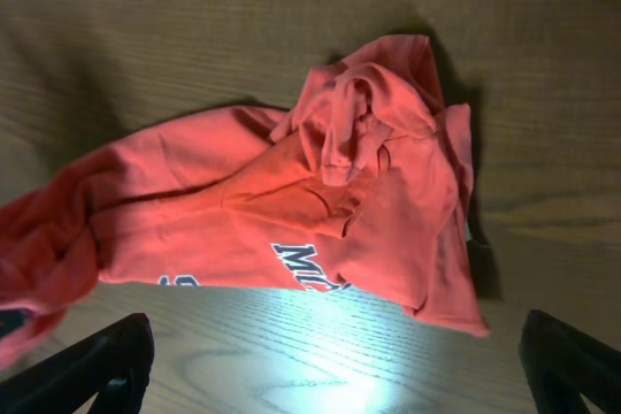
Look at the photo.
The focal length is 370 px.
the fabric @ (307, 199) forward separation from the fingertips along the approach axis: 22.9 centimetres
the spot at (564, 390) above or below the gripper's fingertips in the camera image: below
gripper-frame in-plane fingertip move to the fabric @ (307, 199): left by 2.4 centimetres; down by 6.1 centimetres
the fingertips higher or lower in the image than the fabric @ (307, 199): lower
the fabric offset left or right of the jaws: left by 2.4 centimetres
